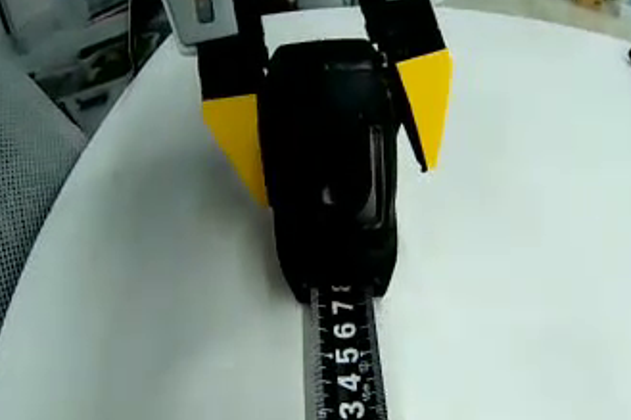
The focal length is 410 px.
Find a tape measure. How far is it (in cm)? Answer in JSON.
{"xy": [350, 399], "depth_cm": 13.3}
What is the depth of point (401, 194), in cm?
20.9
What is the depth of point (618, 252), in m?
0.182
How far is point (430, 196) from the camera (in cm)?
20.8
